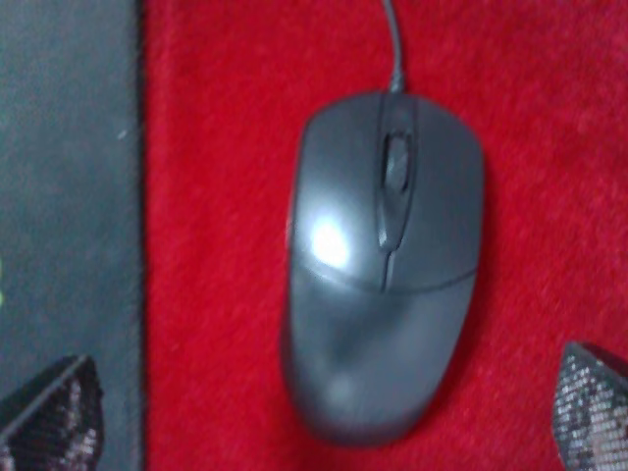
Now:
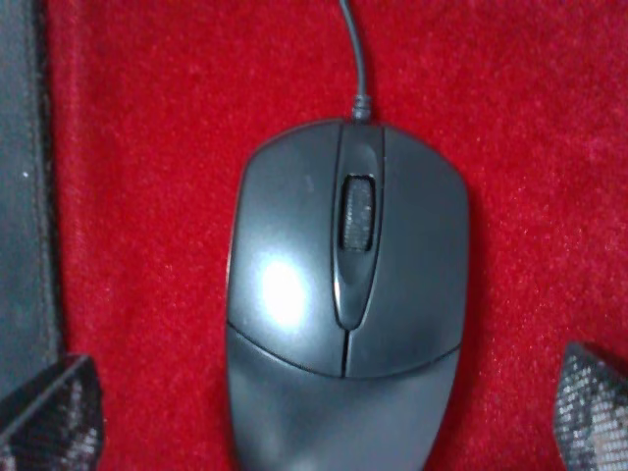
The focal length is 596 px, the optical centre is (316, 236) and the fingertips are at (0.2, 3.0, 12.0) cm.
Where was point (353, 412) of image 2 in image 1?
[389, 326]
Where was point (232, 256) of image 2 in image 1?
[294, 199]
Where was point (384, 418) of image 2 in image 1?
[412, 333]
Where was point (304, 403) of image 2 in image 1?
[350, 318]
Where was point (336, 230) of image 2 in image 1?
[379, 175]
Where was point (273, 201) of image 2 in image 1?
[329, 153]
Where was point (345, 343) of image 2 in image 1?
[386, 263]
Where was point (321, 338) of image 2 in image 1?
[367, 258]
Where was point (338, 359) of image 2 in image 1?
[380, 276]
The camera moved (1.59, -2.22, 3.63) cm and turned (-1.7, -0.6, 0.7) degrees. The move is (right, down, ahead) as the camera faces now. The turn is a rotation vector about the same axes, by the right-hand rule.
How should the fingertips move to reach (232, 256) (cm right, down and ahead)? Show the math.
Same point in image 1: (294, 199)
Lens distortion: small
With the camera's turn undone = (294, 199) rotated by (1.7, 0.6, -0.7) degrees = (300, 181)
Shift in y = 181 − 256 = -75 px
Pixels from centre = 181 − 236 = -55 px
Depth = (focal length × move down − pixels from centre × move ahead) / shift = (596 × (-2.22) − (-55) × 3.63) / (-75) = (-1323.12 − (-199.65)) / (-75) = -1123.47 / (-75) = 15.0 cm
Right of the camera = (x − centre x) × depth / focal length = (232 − 316) × 15.0 / 596 = -2.1 cm
Down from the camera = (y − centre y) × depth / focal length = (256 − 236) × 15.0 / 596 = 0.5 cm
Offset = (right, down, depth) − fingertips = (-2.1, 0.5, 15.0) − (0.2, 3.0, 12.0) = (-2.3, -2.5, 3.0) cm
Between the fingers? no
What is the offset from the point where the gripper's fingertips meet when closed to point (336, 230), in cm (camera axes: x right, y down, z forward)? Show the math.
Same point in image 1: (379, 175)
Lens distortion: small
With the camera's turn undone = (379, 175) rotated by (1.7, 0.6, -0.7) degrees = (385, 156)
Shift in y = 156 − 230 = -74 px
Pixels from centre = 156 − 236 = -80 px
Depth = (focal length × move down − pixels from centre × move ahead) / shift = (596 × (-2.22) − (-80) × 3.63) / (-74) = (-1323.12 − (-290.4)) / (-74) = -1032.72 / (-74) = 14.0 cm
Right of the camera = (x − centre x) × depth / focal length = (336 − 316) × 14.0 / 596 = 0.5 cm
Down from the camera = (y − centre y) × depth / focal length = (230 − 236) × 14.0 / 596 = -0.1 cm
Offset = (right, down, depth) − fingertips = (0.5, -0.1, 14.0) − (0.2, 3.0, 12.0) = (0.3, -3.1, 2.0) cm
Between the fingers? no
